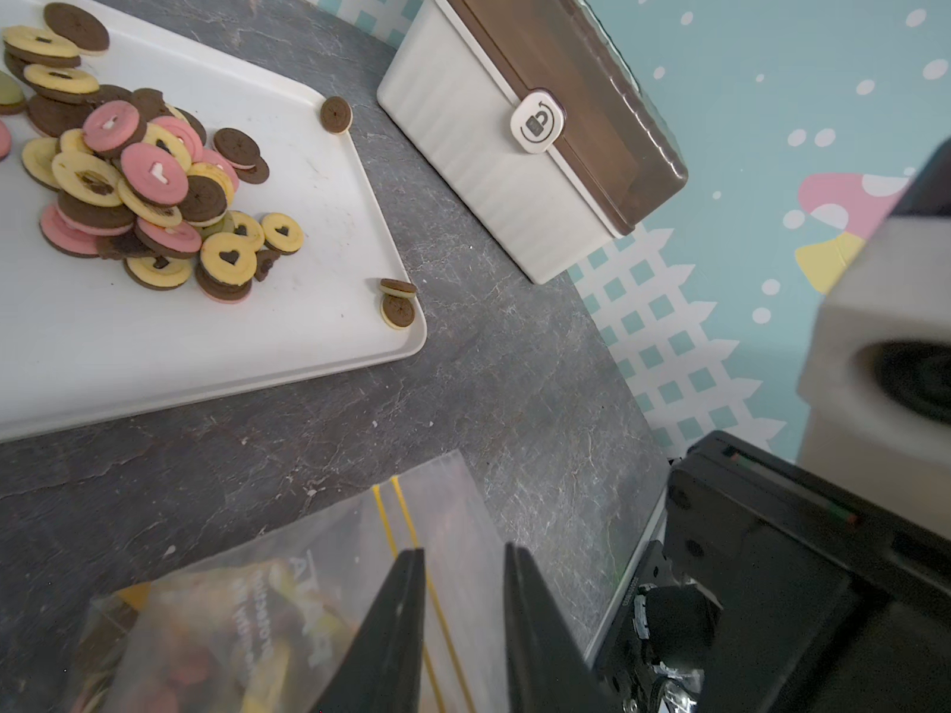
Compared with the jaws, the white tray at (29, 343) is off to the left.
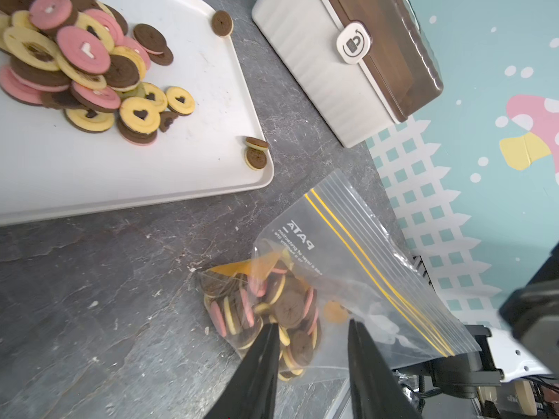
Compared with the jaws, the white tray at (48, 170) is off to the left.
